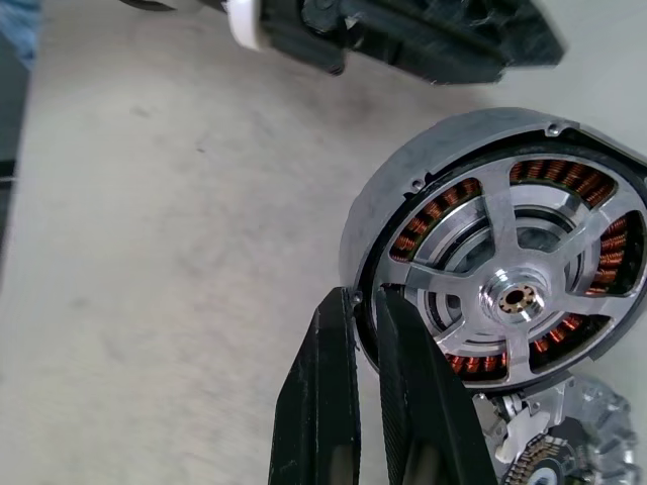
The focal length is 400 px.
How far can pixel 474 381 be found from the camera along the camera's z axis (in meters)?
0.113

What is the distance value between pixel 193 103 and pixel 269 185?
67mm

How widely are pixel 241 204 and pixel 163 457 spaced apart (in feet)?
0.393

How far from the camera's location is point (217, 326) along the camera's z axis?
18.5cm

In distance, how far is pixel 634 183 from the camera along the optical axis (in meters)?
0.092

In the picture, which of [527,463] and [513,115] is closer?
[513,115]

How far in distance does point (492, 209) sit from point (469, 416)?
4.6 cm

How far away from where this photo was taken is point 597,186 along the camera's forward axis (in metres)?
0.095

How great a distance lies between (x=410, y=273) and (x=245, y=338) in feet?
0.364

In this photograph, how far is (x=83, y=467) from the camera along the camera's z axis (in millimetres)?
163

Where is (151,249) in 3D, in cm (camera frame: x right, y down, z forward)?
(-8.2, 0.3, 19.4)

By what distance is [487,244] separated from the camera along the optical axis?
0.317ft

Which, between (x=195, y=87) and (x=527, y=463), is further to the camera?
(x=195, y=87)

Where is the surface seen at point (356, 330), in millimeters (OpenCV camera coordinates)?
(10, 22, 100)

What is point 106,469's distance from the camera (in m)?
0.163

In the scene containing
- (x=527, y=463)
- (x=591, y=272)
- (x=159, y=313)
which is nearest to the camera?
(x=591, y=272)

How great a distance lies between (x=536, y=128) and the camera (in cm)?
8.3

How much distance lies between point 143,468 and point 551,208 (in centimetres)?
17.9

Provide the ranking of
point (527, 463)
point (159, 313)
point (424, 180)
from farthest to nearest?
point (159, 313) > point (527, 463) > point (424, 180)

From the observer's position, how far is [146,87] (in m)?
0.226

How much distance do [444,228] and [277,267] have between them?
11.4cm

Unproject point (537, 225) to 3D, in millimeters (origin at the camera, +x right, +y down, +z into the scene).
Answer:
(54, -4, 97)

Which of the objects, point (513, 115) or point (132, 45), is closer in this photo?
point (513, 115)
